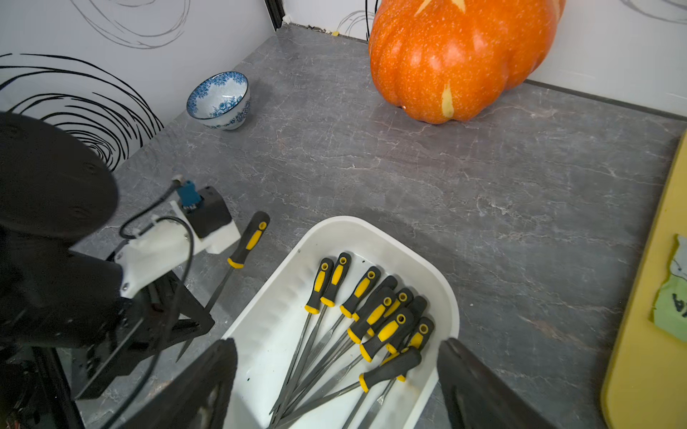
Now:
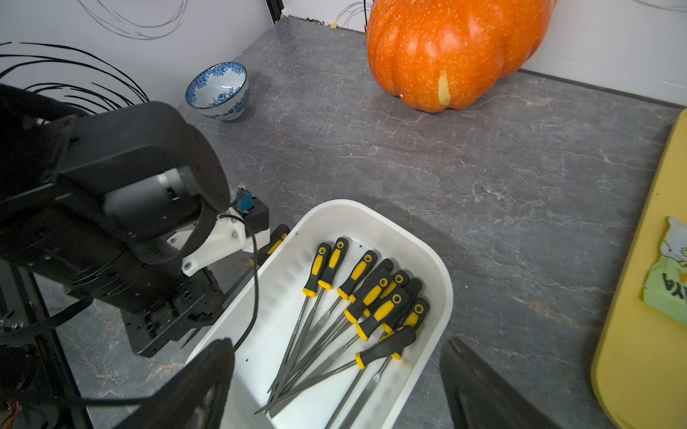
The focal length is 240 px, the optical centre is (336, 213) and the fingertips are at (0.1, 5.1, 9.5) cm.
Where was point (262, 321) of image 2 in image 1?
[264, 339]
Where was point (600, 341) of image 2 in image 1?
[610, 364]
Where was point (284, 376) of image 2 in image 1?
[286, 397]
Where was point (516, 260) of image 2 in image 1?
[522, 278]
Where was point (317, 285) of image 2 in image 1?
[319, 302]
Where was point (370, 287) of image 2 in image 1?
[373, 306]
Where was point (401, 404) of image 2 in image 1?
[411, 425]
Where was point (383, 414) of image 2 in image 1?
out of view
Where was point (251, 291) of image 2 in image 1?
[255, 308]
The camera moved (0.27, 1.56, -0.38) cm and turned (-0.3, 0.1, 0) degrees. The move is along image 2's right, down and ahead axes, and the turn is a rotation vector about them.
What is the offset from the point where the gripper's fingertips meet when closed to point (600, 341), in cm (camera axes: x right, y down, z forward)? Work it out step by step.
Same point in image 1: (610, 364)
Lens distortion: small, but non-square pixels can throw off triangulation
Depth by eye ≈ 21.4 cm
Right of the camera ≈ 23.6 cm
Down from the camera ≈ 10.7 cm
From the fingertips = (right, down, depth) - fingertips = (23.6, 10.7, 21.4) - (0.1, 5.1, 9.5) = (23.5, 5.6, 11.9) cm
Between the fingers? no
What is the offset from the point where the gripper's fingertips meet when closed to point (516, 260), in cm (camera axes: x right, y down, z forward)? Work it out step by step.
Same point in image 1: (522, 278)
Lens distortion: small, but non-square pixels can throw off triangulation
Depth by eye ≈ 26.5 cm
Right of the camera ≈ 19.9 cm
Down from the camera ≈ 4.9 cm
From the fingertips = (right, down, depth) - fingertips = (19.9, 4.9, 26.5) - (0.1, 5.1, 9.5) = (19.8, -0.2, 17.0) cm
Between the fingers? no
